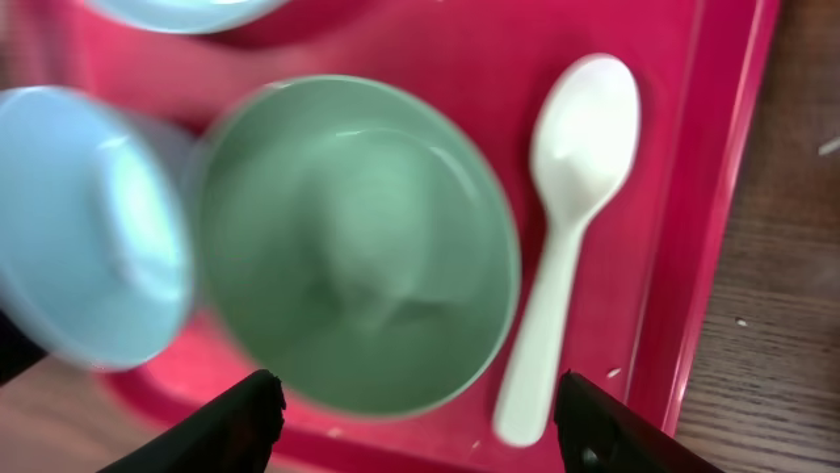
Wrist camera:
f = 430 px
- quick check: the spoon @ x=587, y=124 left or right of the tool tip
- Right
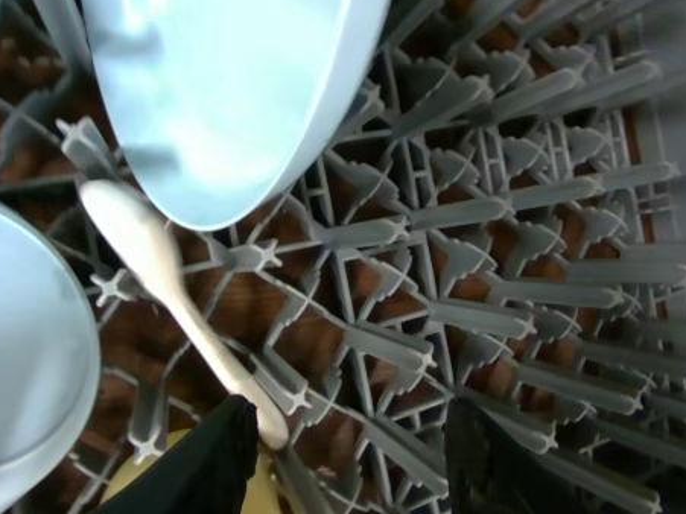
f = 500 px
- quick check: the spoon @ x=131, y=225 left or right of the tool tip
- Left
